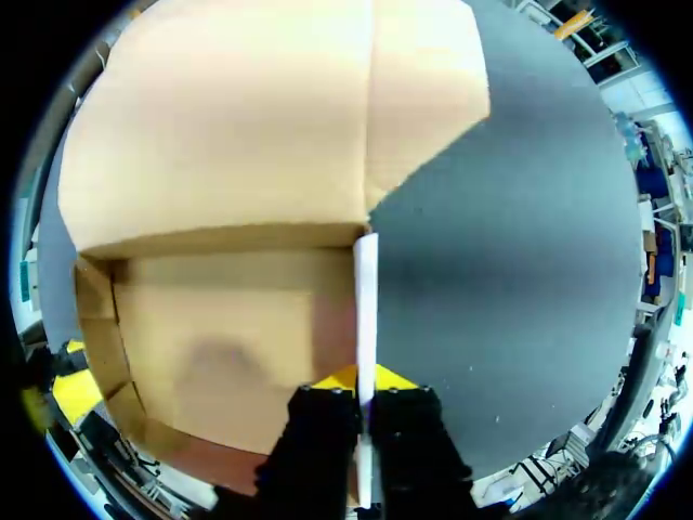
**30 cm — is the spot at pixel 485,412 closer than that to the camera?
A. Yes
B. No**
A.

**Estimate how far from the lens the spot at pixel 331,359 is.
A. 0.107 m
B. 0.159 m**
A.

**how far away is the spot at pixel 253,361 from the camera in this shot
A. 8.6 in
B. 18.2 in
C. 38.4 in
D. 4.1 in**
D.

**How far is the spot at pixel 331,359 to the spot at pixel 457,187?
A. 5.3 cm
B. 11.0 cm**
B.

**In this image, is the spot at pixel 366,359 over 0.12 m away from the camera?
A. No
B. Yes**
A.

